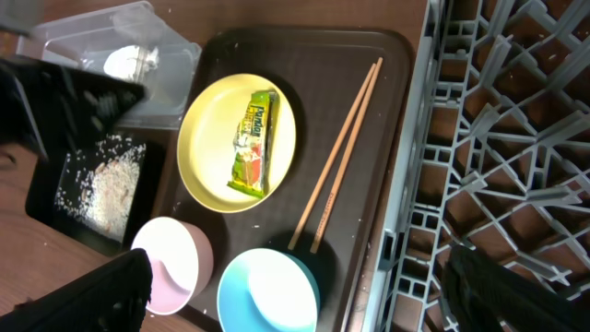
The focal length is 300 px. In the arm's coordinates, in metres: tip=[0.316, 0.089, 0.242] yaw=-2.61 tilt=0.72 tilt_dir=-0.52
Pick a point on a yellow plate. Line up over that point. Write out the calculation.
Yellow plate: at (216, 113)
Spot straight below the gripper: (386, 236)
Offset right in the image ≈ -0.227 m
Offset up in the image ≈ 0.167 m
Image right, in the arm's axes = (cos(yaw), sin(yaw)) = (cos(-2.61), sin(-2.61)) = (-0.862, -0.507)
Image up, in the arm's axes = (-sin(yaw), cos(yaw)) = (0.507, -0.862)
Move = offset right * image right + offset up * image up = -0.227 * (-0.862, -0.507) + 0.167 * (0.507, -0.862) = (0.280, -0.029) m
New position = tip + move = (0.316, 0.089) + (0.280, -0.029) = (0.596, 0.060) m
Length of the move = sqrt(0.280^2 + (-0.029)^2) = 0.281 m
Lined up before the move (within 0.02 m)? 0.281 >= 0.02, so no
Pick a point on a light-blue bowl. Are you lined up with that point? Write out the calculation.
Light-blue bowl: at (269, 290)
Spot straight below the gripper: (386, 236)
Offset right in the image ≈ -0.138 m
Offset up in the image ≈ -0.066 m
Image right, in the arm's axes = (cos(yaw), sin(yaw)) = (cos(-2.61), sin(-2.61)) = (-0.862, -0.507)
Image up, in the arm's axes = (-sin(yaw), cos(yaw)) = (0.507, -0.862)
Move = offset right * image right + offset up * image up = -0.138 * (-0.862, -0.507) + (-0.066) * (0.507, -0.862) = (0.085, 0.127) m
New position = tip + move = (0.316, 0.089) + (0.085, 0.127) = (0.401, 0.216) m
Length of the move = sqrt(0.085^2 + 0.127^2) = 0.153 m
Lined up (within 0.02 m)? 0.153 >= 0.02, so no
